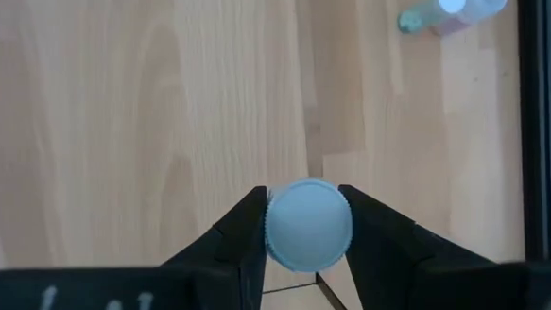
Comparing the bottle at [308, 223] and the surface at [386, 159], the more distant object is the surface at [386, 159].
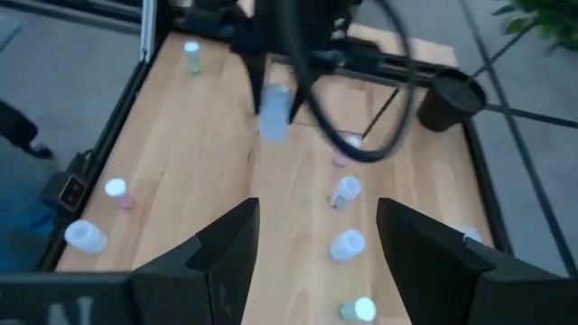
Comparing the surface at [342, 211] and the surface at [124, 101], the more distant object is the surface at [124, 101].
